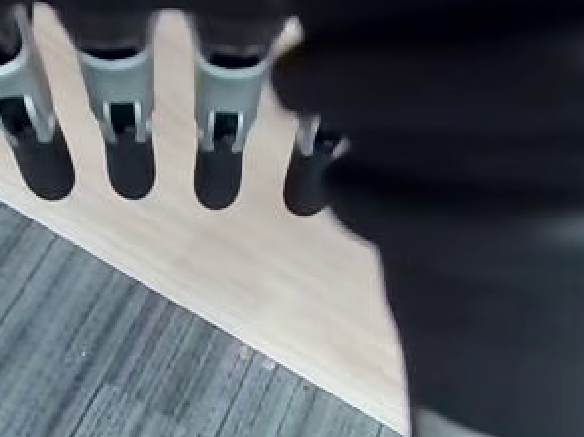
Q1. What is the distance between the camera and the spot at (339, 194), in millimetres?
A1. 60

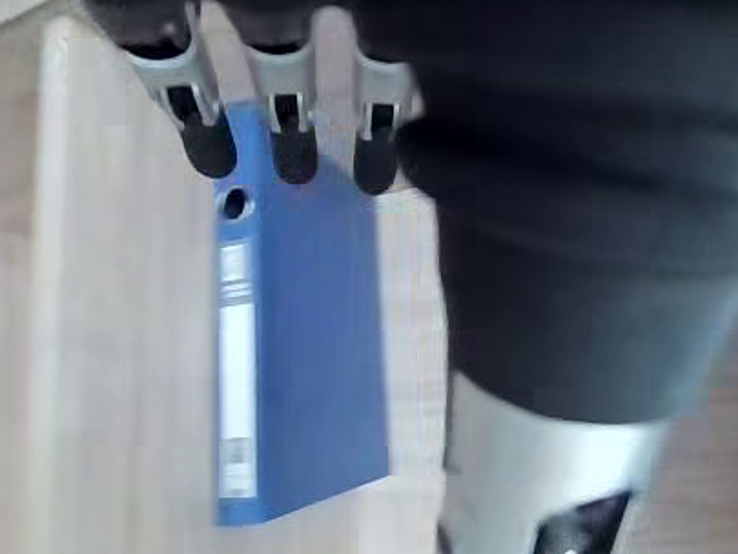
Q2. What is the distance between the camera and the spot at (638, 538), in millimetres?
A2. 436

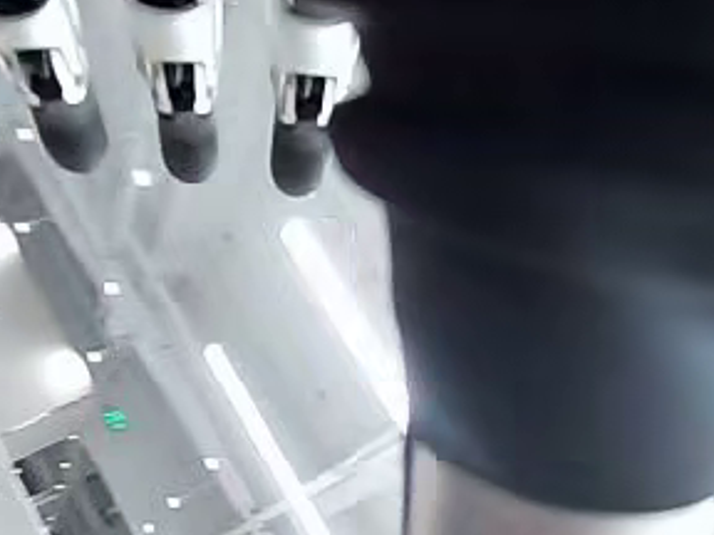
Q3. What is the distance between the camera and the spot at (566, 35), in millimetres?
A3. 85

